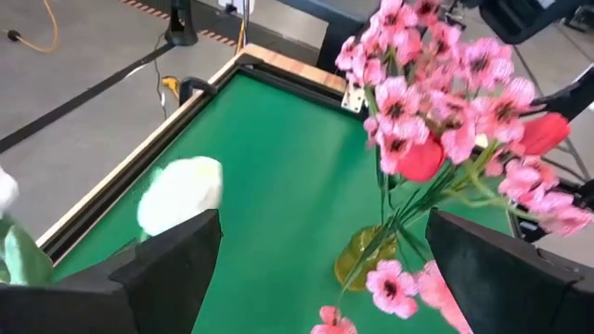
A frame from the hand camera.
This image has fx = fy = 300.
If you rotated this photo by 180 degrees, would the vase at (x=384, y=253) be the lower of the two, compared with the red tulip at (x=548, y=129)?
no
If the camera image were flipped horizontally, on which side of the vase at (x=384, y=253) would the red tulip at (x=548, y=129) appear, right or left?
left
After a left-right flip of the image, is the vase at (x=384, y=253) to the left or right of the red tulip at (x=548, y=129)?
right
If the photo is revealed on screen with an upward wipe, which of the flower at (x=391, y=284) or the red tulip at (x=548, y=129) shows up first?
the flower
